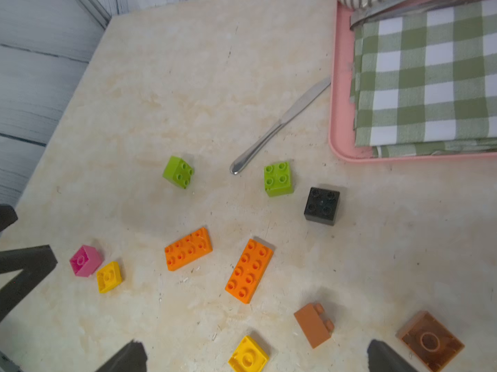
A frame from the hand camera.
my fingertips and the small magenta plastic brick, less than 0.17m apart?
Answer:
no
